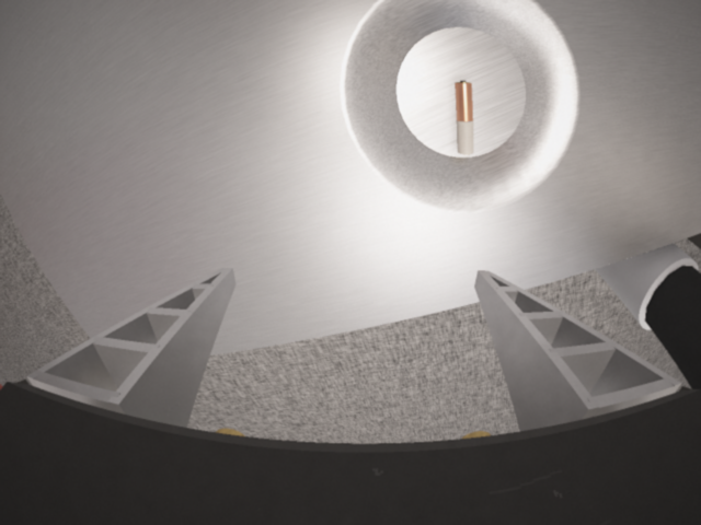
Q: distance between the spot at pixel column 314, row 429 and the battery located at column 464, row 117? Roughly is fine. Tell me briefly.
187 cm or so.

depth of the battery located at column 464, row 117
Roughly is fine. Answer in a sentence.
I'd say 18 cm.

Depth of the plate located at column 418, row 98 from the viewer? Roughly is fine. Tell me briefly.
18 cm.

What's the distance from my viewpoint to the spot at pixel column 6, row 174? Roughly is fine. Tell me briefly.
21 cm, roughly.

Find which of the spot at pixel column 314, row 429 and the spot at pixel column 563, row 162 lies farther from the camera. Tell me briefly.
Farther: the spot at pixel column 314, row 429

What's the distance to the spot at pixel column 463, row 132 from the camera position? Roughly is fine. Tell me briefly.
Close to 18 cm.

